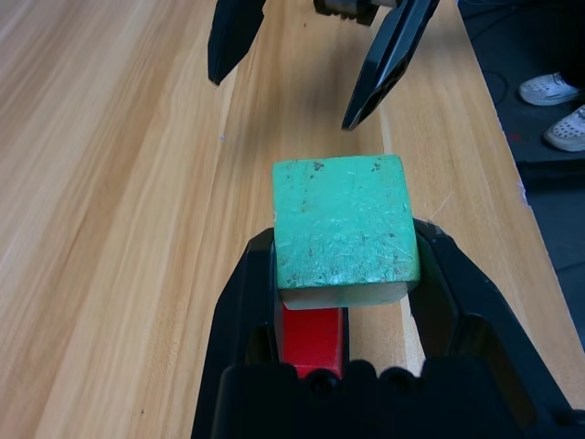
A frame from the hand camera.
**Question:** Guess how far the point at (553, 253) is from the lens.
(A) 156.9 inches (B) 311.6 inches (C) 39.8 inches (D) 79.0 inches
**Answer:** C

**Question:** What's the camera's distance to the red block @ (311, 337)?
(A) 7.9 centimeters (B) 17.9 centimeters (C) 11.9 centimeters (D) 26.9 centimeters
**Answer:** B

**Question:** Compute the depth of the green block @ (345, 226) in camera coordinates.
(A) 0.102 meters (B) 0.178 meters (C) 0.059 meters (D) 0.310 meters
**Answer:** A

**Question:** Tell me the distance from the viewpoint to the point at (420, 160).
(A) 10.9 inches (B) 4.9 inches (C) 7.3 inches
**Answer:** A

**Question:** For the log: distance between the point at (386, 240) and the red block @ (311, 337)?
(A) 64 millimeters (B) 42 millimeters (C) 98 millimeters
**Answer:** C

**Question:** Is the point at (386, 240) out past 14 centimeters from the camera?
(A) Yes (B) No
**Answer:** B

